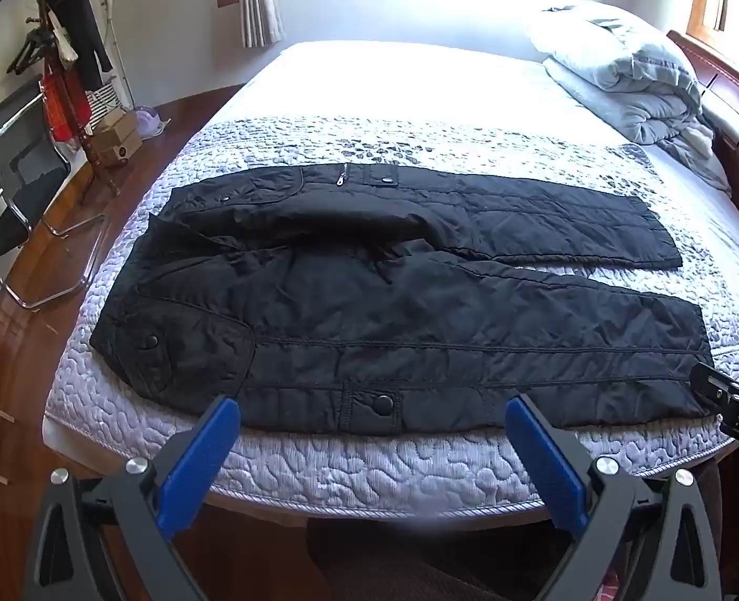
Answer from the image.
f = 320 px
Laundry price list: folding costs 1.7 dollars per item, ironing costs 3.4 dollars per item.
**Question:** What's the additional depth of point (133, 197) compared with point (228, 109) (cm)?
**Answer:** 63.2 centimetres

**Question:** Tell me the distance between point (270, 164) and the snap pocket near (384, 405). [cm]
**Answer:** 49.2 centimetres

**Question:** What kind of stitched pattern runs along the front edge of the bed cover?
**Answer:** It has a wavy, curling quilted pattern.

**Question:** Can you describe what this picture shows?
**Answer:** A pair of black padded pants lies flat across a bed in a bedroom, with two blue-padded gripper fingers reaching in from the bottom edge.

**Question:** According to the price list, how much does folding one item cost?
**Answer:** Folding one item costs 1.7 dollars.

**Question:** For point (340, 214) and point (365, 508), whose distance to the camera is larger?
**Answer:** point (340, 214)

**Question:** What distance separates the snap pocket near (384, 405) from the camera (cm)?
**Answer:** 27.5 centimetres

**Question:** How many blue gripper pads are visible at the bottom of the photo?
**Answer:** Two pads

